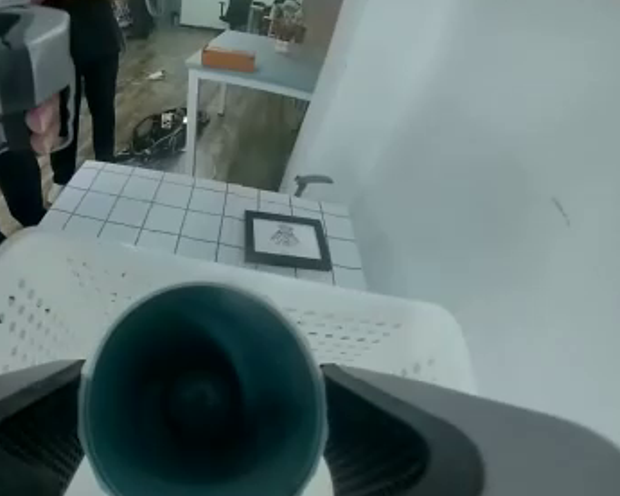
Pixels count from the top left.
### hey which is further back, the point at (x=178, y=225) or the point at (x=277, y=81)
the point at (x=277, y=81)

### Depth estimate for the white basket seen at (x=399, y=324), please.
23.4 centimetres

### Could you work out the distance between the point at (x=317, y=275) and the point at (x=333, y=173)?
59.7 centimetres

